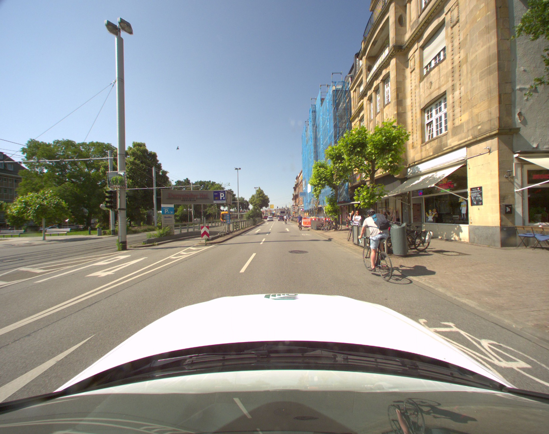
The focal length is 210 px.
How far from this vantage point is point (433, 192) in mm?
13126

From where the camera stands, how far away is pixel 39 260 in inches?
399

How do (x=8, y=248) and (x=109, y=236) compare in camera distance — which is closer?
(x=8, y=248)

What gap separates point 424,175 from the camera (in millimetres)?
11309

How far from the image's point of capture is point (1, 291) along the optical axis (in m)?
5.16

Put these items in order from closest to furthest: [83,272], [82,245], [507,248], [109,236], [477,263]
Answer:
[477,263] → [83,272] → [507,248] → [82,245] → [109,236]

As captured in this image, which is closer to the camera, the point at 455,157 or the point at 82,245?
the point at 455,157

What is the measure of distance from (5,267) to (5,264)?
0.97 metres

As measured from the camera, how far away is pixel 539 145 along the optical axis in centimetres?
770

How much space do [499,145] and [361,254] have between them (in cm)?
650

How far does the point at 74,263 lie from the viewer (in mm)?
8437

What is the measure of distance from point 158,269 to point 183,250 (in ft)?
13.4

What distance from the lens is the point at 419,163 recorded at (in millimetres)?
11801

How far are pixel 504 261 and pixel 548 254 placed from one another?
190 centimetres

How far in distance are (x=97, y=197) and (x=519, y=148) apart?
5719 cm

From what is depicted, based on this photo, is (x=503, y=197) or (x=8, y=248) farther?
(x=8, y=248)

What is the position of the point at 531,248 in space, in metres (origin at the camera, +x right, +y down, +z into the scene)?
(8.65, 1.11, 7.03)

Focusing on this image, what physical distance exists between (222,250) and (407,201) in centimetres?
1158

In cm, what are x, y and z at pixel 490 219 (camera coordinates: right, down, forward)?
(822, 14, 798)

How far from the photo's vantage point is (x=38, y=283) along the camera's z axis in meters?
5.71

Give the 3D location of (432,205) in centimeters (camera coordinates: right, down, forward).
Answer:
(984, -62, 1313)

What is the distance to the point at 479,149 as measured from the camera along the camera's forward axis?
829 cm

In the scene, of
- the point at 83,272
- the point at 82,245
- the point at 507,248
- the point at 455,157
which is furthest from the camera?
the point at 82,245
